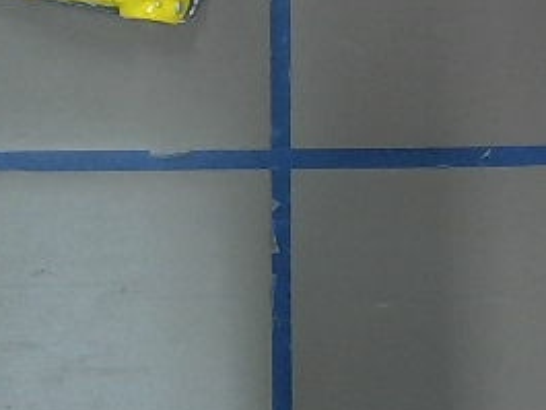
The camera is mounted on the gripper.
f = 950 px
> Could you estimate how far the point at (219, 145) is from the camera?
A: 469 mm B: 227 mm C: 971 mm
A
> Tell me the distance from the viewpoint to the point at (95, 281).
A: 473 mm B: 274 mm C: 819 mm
A
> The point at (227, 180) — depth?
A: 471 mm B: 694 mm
A
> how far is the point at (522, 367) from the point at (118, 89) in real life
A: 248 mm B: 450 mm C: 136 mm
A
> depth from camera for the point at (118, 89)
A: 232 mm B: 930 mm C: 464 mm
C
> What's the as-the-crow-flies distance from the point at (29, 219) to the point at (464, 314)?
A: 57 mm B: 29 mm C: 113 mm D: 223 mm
D
